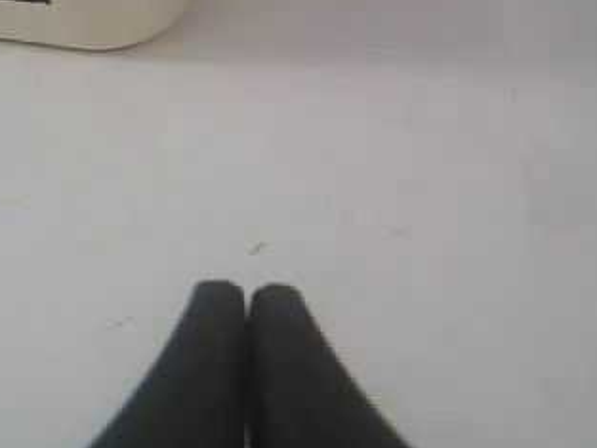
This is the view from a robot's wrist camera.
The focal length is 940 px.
Prompt: the depth at the spot at x=283, y=42 in inches?
Response: Approximately 18.9in

Prompt: How far away from the viewer does the spot at x=227, y=119 sit in inches?
Response: Approximately 16.8in

Prompt: Depth of the spot at x=220, y=75 from the viewer in inches?
Response: Approximately 17.9in

Prompt: How far is the spot at x=227, y=119 to the spot at x=433, y=359 in inches?
Response: Approximately 6.0in

Prompt: distance camera the spot at x=433, y=359
Use inches.
Response: Approximately 13.0in

Prompt: Camera distance of the spot at x=121, y=260 in inches?
Response: Approximately 14.0in

Prompt: Find the depth of the spot at x=155, y=29. Use inches.
Response: Approximately 18.5in

